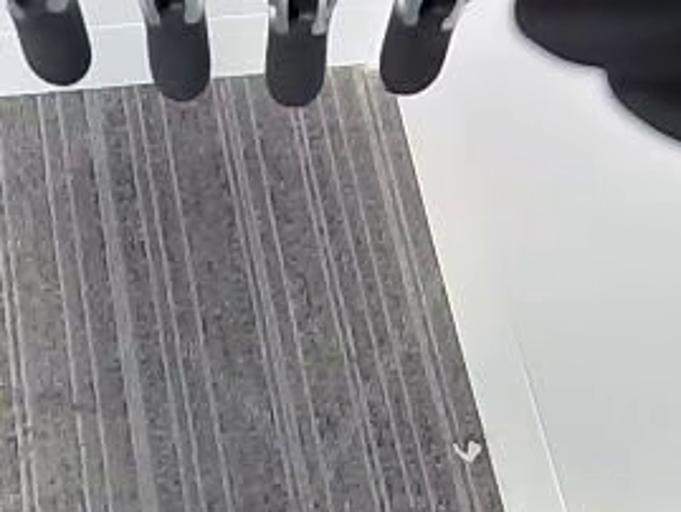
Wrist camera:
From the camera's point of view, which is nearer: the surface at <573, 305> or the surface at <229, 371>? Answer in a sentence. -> In this photo, of the surface at <573, 305> and the surface at <229, 371>, the one closer to the camera is the surface at <573, 305>.
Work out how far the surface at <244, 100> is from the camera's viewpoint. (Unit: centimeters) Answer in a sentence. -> The z-distance from the camera to the surface at <244, 100> is 66.1 cm.
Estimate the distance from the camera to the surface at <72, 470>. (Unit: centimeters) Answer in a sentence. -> The depth of the surface at <72, 470> is 56.1 cm.
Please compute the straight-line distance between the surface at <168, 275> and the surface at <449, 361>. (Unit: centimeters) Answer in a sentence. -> From the surface at <168, 275> to the surface at <449, 361> it is 23.7 cm.
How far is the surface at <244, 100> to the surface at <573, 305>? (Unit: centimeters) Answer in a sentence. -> The segment joining the surface at <244, 100> and the surface at <573, 305> has a length of 33.3 cm.
